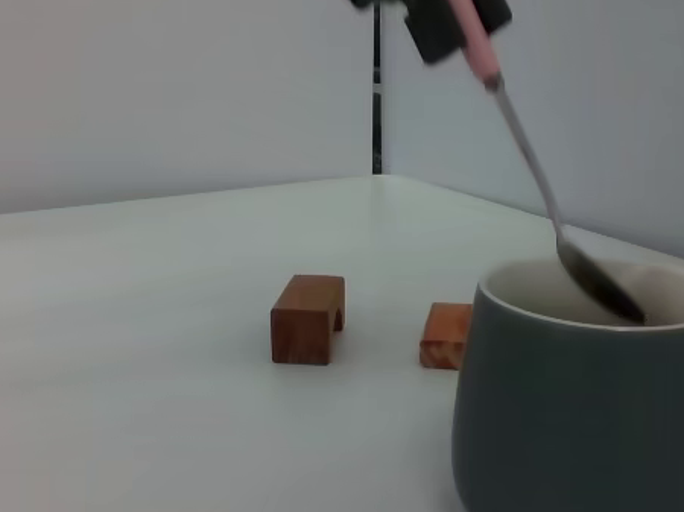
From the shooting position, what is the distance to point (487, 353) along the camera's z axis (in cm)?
29.1

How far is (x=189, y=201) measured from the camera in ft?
2.727

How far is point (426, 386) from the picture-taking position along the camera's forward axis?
1.431 feet

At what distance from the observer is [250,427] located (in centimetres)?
39.5

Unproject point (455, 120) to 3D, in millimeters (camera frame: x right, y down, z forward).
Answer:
(104, -124, 842)

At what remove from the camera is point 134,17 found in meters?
0.798

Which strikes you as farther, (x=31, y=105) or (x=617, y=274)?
(x=31, y=105)

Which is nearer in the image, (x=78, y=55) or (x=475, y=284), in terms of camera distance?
(x=475, y=284)

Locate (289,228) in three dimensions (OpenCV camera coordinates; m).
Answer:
(-0.042, -0.022, 0.732)

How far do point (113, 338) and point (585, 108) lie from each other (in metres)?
0.404

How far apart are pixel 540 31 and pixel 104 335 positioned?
1.406ft

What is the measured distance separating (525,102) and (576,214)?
0.104 m

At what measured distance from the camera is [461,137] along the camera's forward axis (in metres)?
0.840

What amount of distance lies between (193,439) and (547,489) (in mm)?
162

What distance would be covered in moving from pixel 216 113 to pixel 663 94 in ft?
1.312

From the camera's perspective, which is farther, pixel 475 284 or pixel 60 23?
pixel 60 23

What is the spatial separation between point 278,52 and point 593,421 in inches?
25.71

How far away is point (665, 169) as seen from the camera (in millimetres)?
653

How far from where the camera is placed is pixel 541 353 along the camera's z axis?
27.2cm

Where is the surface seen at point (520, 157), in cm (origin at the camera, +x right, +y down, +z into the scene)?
(15.1, -8.4, 77.8)

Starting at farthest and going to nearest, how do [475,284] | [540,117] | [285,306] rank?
[540,117]
[475,284]
[285,306]

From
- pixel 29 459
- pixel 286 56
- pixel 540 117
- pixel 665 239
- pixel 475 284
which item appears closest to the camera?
pixel 29 459

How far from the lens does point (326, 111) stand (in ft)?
2.951
